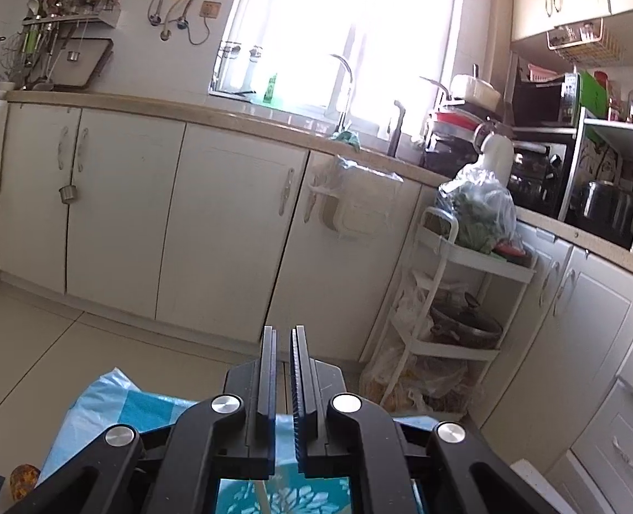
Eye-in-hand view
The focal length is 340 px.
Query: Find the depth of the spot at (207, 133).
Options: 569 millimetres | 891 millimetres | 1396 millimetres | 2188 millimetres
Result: 891 millimetres
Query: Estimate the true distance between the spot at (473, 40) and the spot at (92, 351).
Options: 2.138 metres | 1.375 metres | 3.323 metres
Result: 2.138 metres
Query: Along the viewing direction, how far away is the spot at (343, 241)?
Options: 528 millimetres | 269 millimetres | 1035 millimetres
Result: 1035 millimetres
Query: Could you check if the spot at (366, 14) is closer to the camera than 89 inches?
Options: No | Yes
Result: Yes
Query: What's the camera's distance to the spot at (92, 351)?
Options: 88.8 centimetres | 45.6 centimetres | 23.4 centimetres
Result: 88.8 centimetres
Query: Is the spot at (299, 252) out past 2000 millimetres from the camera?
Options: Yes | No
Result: No
